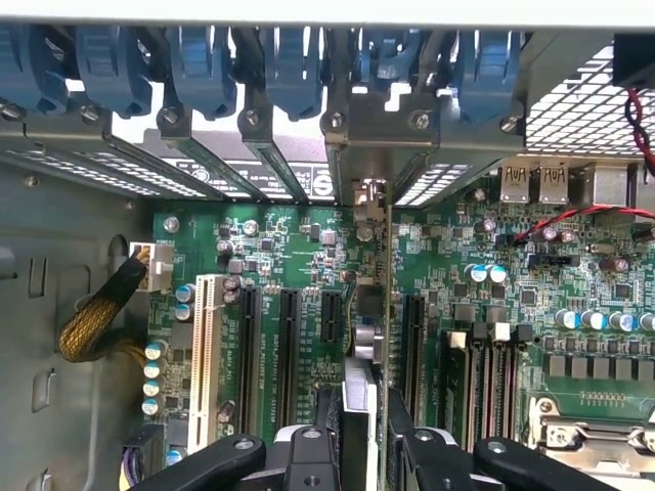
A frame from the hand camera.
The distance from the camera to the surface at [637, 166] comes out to 17 cm.
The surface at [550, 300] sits 20 cm from the camera.
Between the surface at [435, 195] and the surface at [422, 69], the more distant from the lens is the surface at [435, 195].
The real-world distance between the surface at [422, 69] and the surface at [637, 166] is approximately 14 cm.
